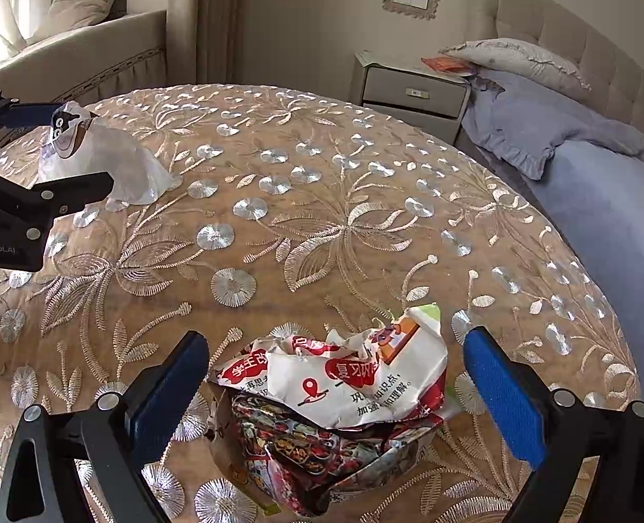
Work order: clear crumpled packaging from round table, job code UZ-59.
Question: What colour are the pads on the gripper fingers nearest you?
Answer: Blue

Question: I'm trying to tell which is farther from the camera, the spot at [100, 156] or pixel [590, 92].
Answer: Pixel [590, 92].

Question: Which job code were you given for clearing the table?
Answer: UZ-59

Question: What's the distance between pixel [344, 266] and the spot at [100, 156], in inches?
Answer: 7.5 in.

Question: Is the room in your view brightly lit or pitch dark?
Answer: Bright

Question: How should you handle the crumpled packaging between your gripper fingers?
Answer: Close your fingers gently around its sides so it doesn't tear or slip out.

